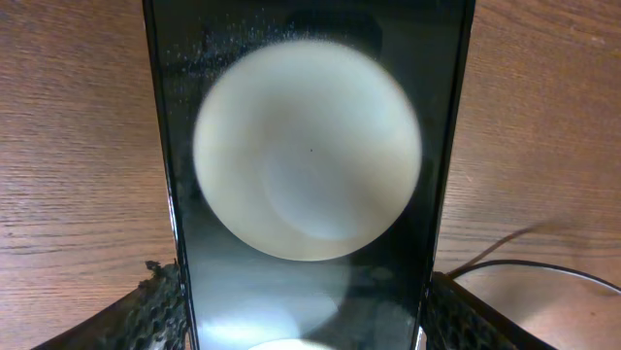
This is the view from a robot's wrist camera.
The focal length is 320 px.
How far does the phone sit to either side of the jaws? A rough figure will do.
=> right 9mm
